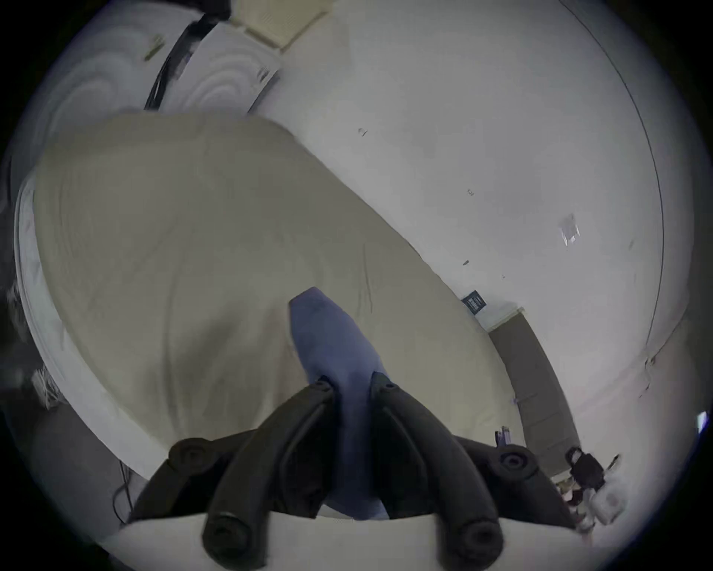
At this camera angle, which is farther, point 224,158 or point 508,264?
point 508,264

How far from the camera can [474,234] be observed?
3.607 ft

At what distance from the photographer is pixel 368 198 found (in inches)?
43.17

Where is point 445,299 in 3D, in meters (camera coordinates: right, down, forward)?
(0.443, 0.065, 0.991)

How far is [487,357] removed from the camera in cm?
94.2

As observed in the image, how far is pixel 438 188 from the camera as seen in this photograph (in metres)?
1.004

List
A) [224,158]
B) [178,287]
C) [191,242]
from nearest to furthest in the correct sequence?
[178,287], [191,242], [224,158]

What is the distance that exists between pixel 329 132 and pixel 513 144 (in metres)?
1.019

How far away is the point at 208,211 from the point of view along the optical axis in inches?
11.10

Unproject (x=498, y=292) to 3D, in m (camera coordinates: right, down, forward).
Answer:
(0.995, 0.045, 1.274)

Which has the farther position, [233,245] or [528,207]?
[528,207]

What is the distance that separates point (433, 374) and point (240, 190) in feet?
2.032

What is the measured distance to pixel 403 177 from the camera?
1.007 m

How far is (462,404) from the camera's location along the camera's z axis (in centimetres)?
49.8

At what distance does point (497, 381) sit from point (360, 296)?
3.030 feet

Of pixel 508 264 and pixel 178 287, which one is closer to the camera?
pixel 178 287

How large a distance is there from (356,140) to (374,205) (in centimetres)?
37.0

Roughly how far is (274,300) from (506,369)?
53.59 inches

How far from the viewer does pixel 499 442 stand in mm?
519

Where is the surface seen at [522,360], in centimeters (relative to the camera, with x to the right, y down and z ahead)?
(100.7, 45.1, 97.5)

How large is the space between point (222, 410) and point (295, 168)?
0.729m

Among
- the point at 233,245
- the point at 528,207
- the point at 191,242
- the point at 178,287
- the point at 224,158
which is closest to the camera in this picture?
the point at 178,287

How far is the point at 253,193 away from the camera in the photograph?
39.3 centimetres
